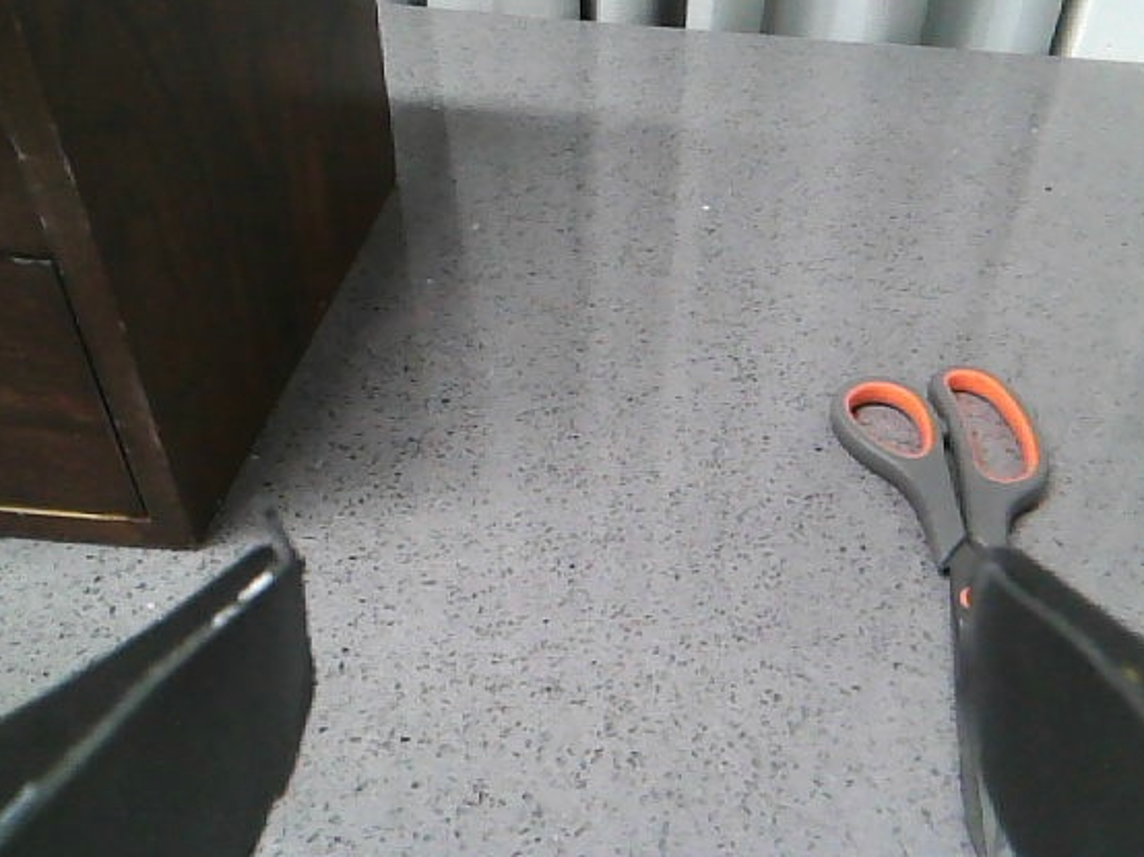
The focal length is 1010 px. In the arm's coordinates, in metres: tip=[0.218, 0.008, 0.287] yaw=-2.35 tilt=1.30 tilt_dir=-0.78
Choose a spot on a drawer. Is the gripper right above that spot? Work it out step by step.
Drawer: at (52, 455)
Spot straight below the gripper: below the picture
Offset right in the picture ≈ -0.182 m
Offset up in the picture ≈ 0.159 m
Picture right, in the arm's axes = (cos(yaw), sin(yaw)) = (cos(-2.35), sin(-2.35)) = (-0.703, -0.711)
Picture up, in the arm's axes = (-sin(yaw), cos(yaw)) = (0.711, -0.703)
Move = offset right × picture right + offset up × picture up = -0.182 × (-0.703, -0.711) + 0.159 × (0.711, -0.703) = (0.241, 0.018) m
Target = tip + move = (0.218, 0.008) + (0.241, 0.018) = (0.459, 0.026) m
Length of the move = √(0.241² + 0.018²) = 0.242 m
Lined up (within 0.02 m)? 0.242 ≥ 0.02, so no
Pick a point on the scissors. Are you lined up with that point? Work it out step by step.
Scissors: at (965, 504)
Spot straight below the gripper: below the picture
Offset right in the picture ≈ 0.111 m
Offset up in the picture ≈ 0.175 m
Picture right, in the arm's axes = (cos(yaw), sin(yaw)) = (cos(-2.35), sin(-2.35)) = (-0.703, -0.711)
Picture up, in the arm's axes = (-sin(yaw), cos(yaw)) = (0.711, -0.703)
Move = offset right × picture right + offset up × picture up = 0.111 × (-0.703, -0.711) + 0.175 × (0.711, -0.703) = (0.046, -0.202) m
Target = tip + move = (0.218, 0.008) + (0.046, -0.202) = (0.264, -0.194) m
Length of the move = √(0.046² + (-0.202)²) = 0.207 m
Lined up (within 0.02 m)? 0.207 ≥ 0.02, so no
